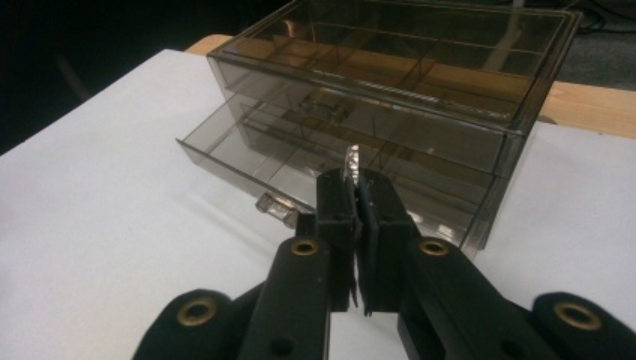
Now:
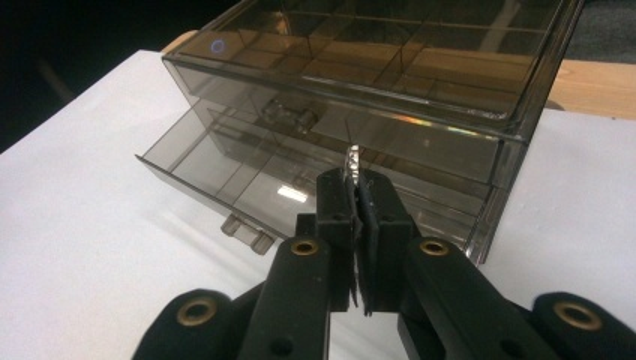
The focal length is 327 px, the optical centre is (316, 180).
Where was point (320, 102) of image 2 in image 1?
[351, 99]
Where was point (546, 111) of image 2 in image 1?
[541, 124]
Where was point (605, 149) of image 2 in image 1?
[591, 159]
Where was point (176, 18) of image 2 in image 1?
[191, 22]
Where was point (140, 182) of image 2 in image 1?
[168, 168]
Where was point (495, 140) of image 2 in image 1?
[500, 134]
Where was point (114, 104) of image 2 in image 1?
[141, 97]
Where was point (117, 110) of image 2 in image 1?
[145, 102]
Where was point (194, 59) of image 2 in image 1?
[235, 56]
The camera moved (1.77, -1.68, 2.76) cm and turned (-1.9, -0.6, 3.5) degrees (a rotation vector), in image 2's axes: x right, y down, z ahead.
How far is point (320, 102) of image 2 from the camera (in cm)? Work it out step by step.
In image 1: (351, 99)
Lens distortion: small
Without the rotation = (351, 99) rotated by (1.9, 0.6, -3.5) degrees = (349, 85)
Shift in x = 349 - 320 = 29 px
Pixels from centre = 349 - 316 = 33 px
Depth = (focal length × move right - pixels from centre × move ahead) / shift = (327 × 1.77 - 33 × 2.76) / 29 = (578.79 - 91.08) / 29 = 487.71 / 29 = 16.8 cm
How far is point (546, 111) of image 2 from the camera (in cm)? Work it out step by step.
In image 1: (541, 124)
Lens distortion: small
Without the rotation = (541, 124) rotated by (1.9, 0.6, -3.5) degrees = (543, 98)
Shift in y = 98 - 111 = -13 px
Pixels from centre = 98 - 180 = -82 px
Depth = (focal length × move down - pixels from centre × move ahead) / shift = (327 × (-1.68) - (-82) × 2.76) / (-13) = (-549.36 - (-226.32)) / (-13) = -323.04 / (-13) = 24.8 cm
